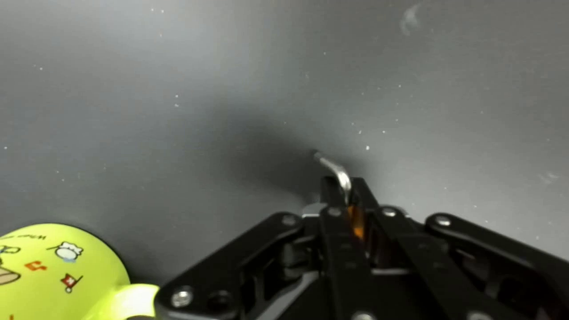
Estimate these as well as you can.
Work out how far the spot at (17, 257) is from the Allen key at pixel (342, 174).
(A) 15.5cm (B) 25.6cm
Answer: A
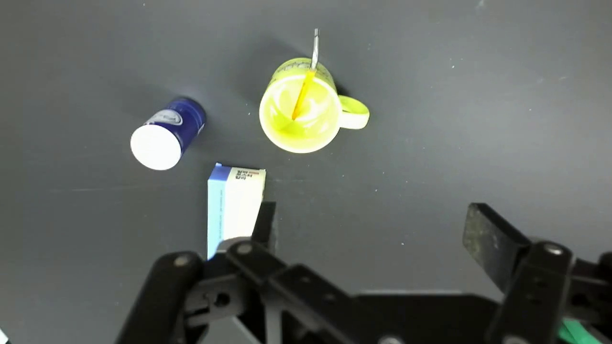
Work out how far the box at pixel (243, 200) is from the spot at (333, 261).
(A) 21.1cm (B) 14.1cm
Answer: A
